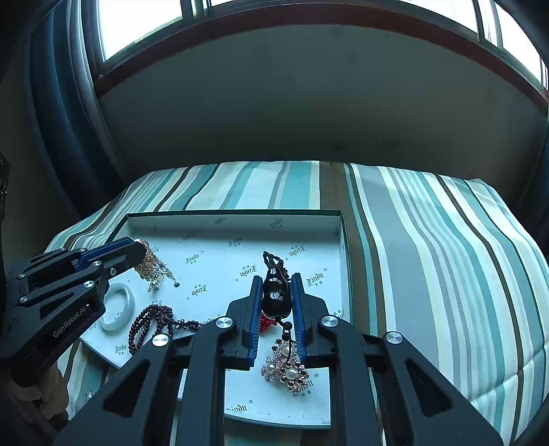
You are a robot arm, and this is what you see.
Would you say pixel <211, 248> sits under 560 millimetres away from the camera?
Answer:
yes
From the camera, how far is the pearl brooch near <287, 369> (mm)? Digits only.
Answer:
137
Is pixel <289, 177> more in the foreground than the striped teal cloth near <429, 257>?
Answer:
no
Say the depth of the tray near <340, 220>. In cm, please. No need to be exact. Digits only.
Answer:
23
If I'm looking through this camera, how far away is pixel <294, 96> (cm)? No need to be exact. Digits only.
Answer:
52
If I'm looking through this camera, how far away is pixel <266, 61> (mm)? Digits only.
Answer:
446
